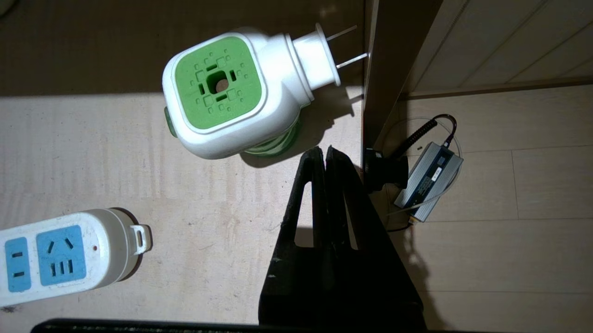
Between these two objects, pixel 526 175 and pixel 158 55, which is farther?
pixel 526 175

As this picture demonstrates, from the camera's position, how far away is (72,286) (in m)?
0.186

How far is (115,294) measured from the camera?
21.4cm

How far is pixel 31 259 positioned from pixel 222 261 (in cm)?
12.3

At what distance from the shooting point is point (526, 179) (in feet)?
2.859

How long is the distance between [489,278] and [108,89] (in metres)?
1.044

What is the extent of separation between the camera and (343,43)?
0.670ft

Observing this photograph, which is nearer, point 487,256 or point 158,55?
point 158,55

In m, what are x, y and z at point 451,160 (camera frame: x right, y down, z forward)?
(0.474, -0.023, 0.915)

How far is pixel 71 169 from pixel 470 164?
38.69 inches

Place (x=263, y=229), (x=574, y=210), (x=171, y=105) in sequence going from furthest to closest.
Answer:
1. (x=574, y=210)
2. (x=263, y=229)
3. (x=171, y=105)

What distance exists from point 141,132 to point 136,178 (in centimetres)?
3.5

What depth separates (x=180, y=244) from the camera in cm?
20.8

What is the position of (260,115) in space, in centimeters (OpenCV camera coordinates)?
(-1.5, -2.2, 12.5)

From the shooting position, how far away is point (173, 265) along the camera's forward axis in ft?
0.682

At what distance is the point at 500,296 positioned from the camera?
869 mm

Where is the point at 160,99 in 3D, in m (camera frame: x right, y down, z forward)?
(-0.103, -0.052, 0.226)

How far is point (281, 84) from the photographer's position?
0.412 feet

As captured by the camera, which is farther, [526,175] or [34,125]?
[526,175]

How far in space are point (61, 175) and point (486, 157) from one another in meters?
1.017

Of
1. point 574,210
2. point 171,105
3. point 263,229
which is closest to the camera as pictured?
point 171,105

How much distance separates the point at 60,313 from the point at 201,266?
0.119 meters

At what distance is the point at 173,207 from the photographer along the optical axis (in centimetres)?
21.3
